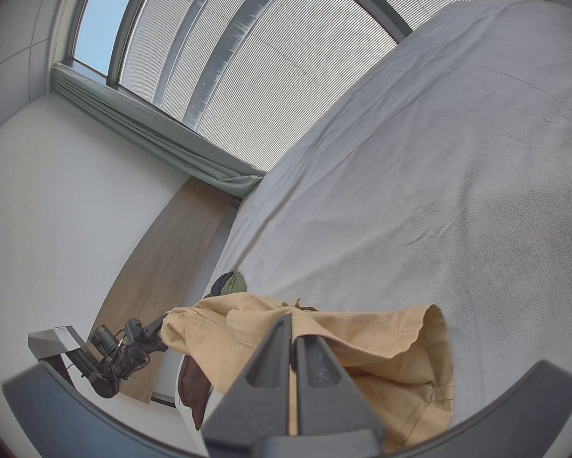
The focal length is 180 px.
1. Depth reading at pixel column 230, row 70? Use centimeters.
about 86.6 cm
2. Check whether the distance from the camera to pixel column 348, row 150 exceeds 100 cm.
no
3. Checking: how far is pixel column 285, row 117 from my camera right now? Use centimeters.
about 105.5 cm
4. Pixel column 161, row 131 is how far from the camera? Use centimeters.
about 104.5 cm
5. Which lies at a shorter distance from the camera: pixel column 330, row 168 or pixel column 423, row 276?
pixel column 423, row 276
6. How far from pixel column 161, row 131 is pixel column 330, row 168? Use centimeters.
about 128.6 cm
7. What's the z-distance of pixel column 221, row 124 from the camera? Use centimeters.
about 112.4 cm
